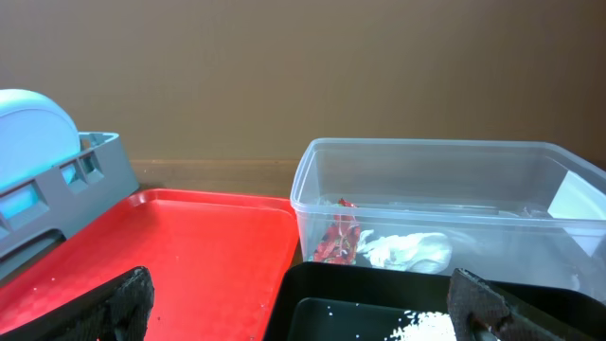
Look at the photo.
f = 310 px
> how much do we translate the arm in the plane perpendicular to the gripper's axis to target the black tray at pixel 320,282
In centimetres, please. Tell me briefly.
You'd go 2.0 cm to the right and 16.1 cm down.
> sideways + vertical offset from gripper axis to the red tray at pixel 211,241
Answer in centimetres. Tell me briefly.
Move 11.9 cm to the left and 18.3 cm down.
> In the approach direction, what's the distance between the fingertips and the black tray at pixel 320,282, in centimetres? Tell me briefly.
16.3 cm more.
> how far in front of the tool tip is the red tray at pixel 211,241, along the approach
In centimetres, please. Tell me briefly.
25.7 cm or so.
